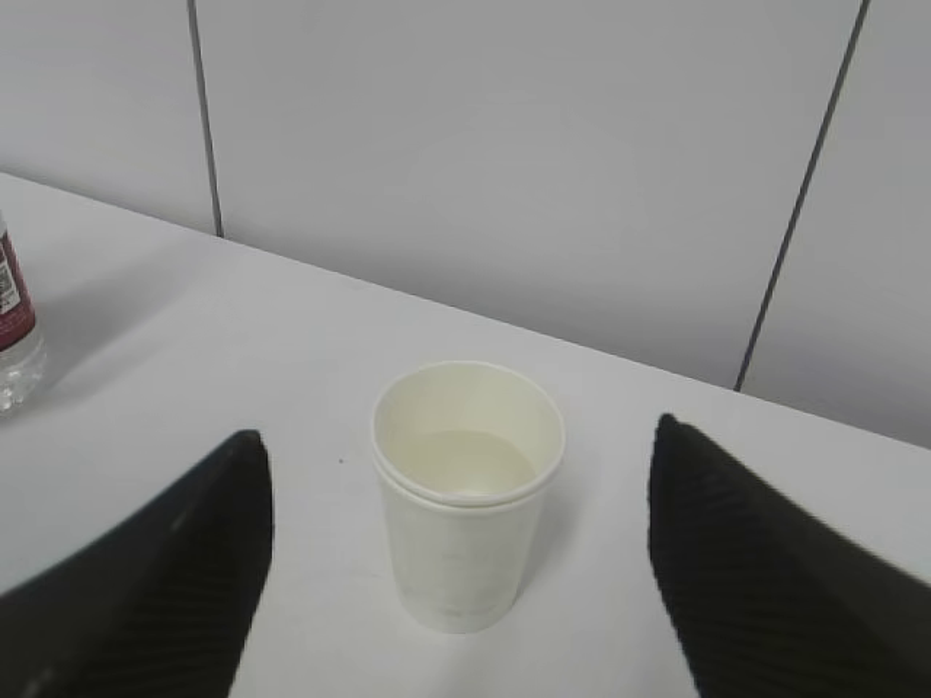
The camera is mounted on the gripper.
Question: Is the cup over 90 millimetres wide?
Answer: no

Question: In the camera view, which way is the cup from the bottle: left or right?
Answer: right

